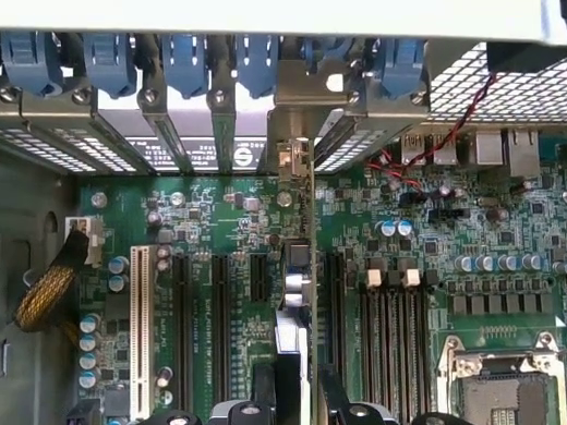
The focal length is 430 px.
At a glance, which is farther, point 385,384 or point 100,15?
point 385,384

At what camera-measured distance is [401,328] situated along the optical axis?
0.240m

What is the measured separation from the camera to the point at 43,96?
118 millimetres

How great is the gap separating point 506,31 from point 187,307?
189mm

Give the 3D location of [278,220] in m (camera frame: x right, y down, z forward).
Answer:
(-0.003, 0.005, 0.239)

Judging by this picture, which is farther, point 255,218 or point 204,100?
point 255,218

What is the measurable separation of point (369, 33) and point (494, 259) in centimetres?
20.0

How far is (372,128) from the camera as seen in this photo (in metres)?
0.146

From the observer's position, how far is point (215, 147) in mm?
175

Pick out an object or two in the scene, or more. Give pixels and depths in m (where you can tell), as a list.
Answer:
- gpu (294, 311)
- CPU socket (502, 392): 0.245 m

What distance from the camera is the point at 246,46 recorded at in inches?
4.55

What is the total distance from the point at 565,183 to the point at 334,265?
0.151 metres

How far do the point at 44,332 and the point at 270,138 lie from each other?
0.466ft

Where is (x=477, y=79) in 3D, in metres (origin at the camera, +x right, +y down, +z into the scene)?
(0.071, -0.049, 0.160)

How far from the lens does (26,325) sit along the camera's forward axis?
0.525 feet

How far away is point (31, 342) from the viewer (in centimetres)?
18.5

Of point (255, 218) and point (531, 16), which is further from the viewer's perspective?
point (255, 218)

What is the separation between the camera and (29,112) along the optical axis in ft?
0.393
